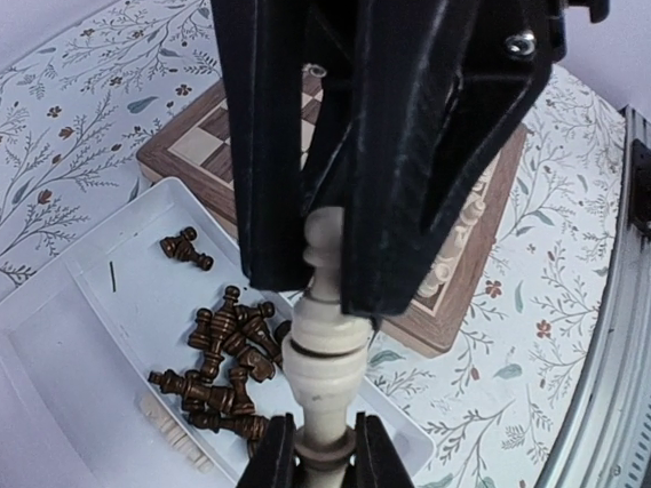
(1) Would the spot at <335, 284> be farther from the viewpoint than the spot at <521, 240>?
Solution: no
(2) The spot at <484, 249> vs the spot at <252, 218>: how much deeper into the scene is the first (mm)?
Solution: About 234 millimeters further away.
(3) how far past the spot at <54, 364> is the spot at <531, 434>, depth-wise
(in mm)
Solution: 38 millimeters behind.
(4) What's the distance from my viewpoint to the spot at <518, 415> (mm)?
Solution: I'd say 268 millimeters.
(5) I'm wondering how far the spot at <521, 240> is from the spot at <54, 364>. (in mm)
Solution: About 411 millimeters apart.
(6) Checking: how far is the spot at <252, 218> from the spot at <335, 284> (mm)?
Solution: It's about 19 millimeters.
